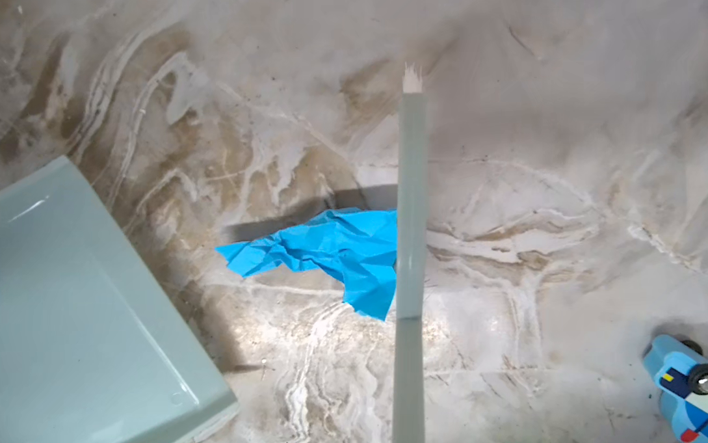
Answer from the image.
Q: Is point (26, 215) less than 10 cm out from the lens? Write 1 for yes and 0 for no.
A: 0
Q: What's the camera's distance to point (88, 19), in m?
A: 0.224 m
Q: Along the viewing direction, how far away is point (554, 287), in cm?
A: 21.3 cm
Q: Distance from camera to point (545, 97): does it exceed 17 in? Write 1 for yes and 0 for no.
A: 0
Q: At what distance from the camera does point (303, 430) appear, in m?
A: 0.246 m
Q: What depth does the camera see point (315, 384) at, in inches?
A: 9.4 in
